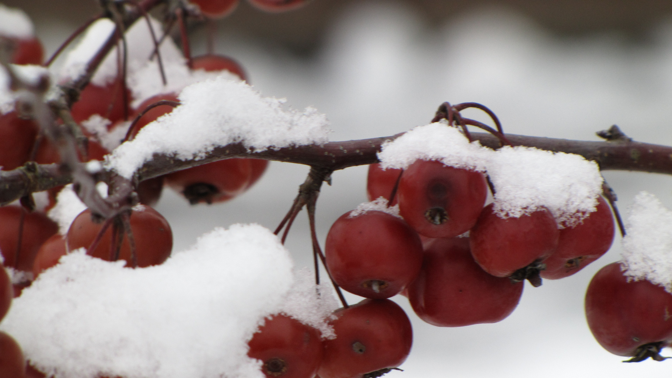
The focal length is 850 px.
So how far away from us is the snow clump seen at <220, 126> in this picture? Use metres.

The camera is 0.135 m from the snow clump seen at <220, 126>.

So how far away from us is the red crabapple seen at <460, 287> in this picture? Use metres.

The camera is 0.134 m from the red crabapple seen at <460, 287>.

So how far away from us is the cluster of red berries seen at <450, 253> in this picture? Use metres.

The camera is 0.137 m from the cluster of red berries seen at <450, 253>.

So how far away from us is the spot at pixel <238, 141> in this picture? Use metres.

The camera is 0.135 m from the spot at pixel <238, 141>.

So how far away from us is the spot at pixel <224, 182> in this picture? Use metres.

The camera is 0.159 m from the spot at pixel <224, 182>.

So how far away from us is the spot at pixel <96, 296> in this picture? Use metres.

The camera is 0.119 m from the spot at pixel <96, 296>.

